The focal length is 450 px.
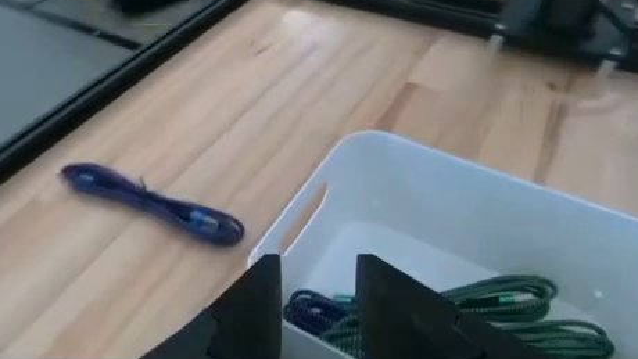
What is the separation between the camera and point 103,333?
0.274m

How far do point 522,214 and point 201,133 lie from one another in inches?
10.72

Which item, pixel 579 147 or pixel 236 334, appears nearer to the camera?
pixel 236 334

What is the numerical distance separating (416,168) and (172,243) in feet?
0.594

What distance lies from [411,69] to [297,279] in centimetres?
28.4

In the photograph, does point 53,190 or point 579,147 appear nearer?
point 53,190

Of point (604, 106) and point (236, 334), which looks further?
point (604, 106)

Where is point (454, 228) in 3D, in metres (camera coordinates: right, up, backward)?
(0.088, -0.032, -0.301)

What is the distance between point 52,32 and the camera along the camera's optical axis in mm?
2246

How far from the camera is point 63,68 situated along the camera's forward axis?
202.1 cm

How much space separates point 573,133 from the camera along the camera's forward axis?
1.355 feet

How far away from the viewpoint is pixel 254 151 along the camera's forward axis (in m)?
0.393

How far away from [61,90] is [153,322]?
1980mm

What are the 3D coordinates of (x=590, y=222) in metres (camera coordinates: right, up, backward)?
(0.145, -0.023, -0.251)

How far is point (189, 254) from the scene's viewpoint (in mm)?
317

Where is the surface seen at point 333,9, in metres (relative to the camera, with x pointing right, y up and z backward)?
(0.017, 0.212, -0.572)

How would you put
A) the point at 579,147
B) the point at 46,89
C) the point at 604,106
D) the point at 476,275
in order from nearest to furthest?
1. the point at 476,275
2. the point at 579,147
3. the point at 604,106
4. the point at 46,89

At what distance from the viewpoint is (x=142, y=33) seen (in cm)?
222.9

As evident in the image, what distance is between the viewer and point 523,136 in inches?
16.13

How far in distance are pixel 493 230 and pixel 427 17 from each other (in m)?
0.335

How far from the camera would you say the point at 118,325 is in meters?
0.278

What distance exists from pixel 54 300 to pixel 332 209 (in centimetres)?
20.0

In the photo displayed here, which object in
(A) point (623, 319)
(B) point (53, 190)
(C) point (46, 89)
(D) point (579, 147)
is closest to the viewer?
(A) point (623, 319)
